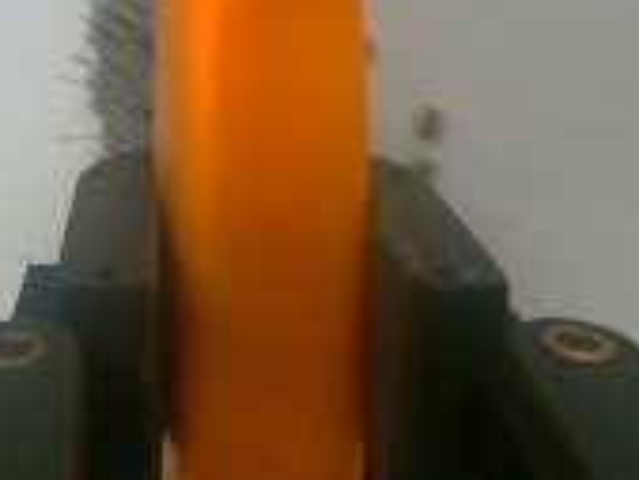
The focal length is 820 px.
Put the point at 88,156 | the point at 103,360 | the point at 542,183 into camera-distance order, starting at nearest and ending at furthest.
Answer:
1. the point at 103,360
2. the point at 542,183
3. the point at 88,156

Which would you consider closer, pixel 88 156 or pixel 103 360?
pixel 103 360

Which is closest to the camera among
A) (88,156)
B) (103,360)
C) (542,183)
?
(103,360)

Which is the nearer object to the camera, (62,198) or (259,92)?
(259,92)

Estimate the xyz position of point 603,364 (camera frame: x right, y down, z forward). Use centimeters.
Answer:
(2.3, 1.0, 7.3)

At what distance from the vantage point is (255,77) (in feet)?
0.250

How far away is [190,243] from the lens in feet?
0.252

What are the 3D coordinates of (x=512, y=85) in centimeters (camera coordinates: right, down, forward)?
(3.2, -2.6, 14.6)

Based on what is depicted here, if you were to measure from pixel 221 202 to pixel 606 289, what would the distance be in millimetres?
82

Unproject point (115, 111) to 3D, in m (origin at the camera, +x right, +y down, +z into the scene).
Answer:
(-0.043, -0.027, 0.168)

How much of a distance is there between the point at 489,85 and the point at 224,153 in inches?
3.26

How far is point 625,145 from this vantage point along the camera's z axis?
0.139 m

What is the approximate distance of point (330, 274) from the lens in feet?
0.266

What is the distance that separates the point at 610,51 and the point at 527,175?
0.024 meters

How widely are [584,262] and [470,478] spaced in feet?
0.219

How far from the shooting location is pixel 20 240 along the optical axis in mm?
171

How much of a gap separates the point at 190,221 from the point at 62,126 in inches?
4.24

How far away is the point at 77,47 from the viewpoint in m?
0.174

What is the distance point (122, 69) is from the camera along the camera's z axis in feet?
0.553

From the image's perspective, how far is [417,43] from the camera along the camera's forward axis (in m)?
0.152

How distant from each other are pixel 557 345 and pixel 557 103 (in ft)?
0.254

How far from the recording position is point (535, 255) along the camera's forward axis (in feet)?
0.461

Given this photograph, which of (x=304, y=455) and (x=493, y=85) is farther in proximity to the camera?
(x=493, y=85)
